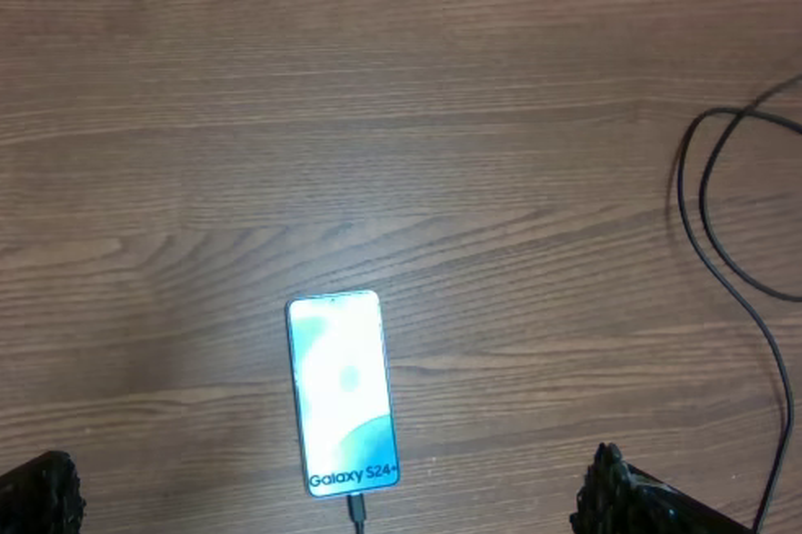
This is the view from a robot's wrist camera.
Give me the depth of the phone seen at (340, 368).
It's roughly 428 millimeters from the lens.
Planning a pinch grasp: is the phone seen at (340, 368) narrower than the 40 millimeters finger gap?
Nope
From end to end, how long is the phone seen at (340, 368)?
Approximately 158 millimeters.
